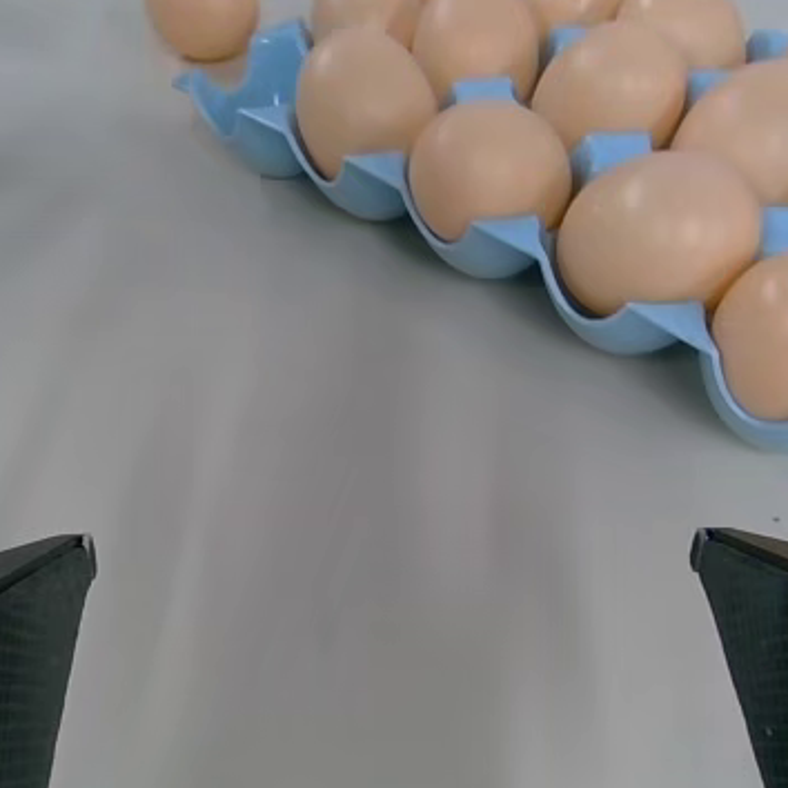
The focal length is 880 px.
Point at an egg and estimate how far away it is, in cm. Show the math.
Pixel: (488, 159)
Edge pixels: (408, 176), (565, 158)
Size in pixels = sqrt((565 - 408)^2 + (176 - 158)^2) = 158 px
True size ≈ 4.1 cm
Depth = focal length * true size / size in pixels = 880 * 4.1 / 158 = 22.8 cm
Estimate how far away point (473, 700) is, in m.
0.174
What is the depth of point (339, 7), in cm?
28.9
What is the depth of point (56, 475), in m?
0.221
